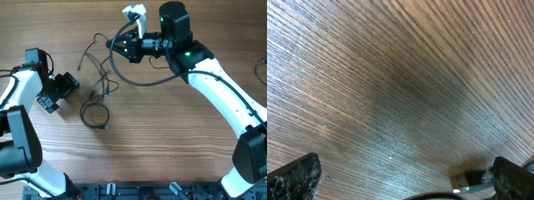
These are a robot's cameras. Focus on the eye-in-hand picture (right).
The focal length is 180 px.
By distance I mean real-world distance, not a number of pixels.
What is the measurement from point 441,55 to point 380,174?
0.303ft

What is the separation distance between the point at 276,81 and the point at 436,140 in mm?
99

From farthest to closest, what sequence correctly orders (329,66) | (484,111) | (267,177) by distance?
(484,111) → (329,66) → (267,177)

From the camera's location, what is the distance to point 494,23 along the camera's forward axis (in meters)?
0.093

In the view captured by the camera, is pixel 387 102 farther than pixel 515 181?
Yes

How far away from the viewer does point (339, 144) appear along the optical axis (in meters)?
0.112

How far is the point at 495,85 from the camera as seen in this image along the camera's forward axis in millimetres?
112

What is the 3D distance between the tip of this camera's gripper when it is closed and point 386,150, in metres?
0.029

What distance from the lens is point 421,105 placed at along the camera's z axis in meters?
0.109

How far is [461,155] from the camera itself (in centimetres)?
13.7

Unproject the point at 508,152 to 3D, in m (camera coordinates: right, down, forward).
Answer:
(0.091, 0.044, 0.146)

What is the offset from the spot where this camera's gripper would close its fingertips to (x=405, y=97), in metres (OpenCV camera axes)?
(-0.001, -0.035, 0.010)

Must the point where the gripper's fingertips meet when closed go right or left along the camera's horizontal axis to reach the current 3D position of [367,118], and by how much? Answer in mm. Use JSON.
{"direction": "left", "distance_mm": 23}

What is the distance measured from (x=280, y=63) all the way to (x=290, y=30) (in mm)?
16

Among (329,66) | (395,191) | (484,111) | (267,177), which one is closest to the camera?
(267,177)

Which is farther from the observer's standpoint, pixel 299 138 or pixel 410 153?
pixel 410 153

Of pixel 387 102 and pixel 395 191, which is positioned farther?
pixel 395 191

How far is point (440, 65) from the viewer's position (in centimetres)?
9.9

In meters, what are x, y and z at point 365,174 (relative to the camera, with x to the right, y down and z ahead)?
(-0.024, 0.053, 0.128)

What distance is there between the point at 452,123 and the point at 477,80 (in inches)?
1.28

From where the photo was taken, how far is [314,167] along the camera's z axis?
0.092 metres

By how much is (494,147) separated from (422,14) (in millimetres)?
116

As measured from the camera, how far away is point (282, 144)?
105 mm

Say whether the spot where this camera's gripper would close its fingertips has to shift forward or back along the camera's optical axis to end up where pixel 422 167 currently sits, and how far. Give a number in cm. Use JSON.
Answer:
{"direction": "forward", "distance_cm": 4.0}

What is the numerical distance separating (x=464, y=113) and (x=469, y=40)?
0.153 ft

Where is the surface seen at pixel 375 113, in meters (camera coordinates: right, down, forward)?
(-0.015, 0.008, 0.106)

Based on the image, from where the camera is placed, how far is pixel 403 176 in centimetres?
13.6
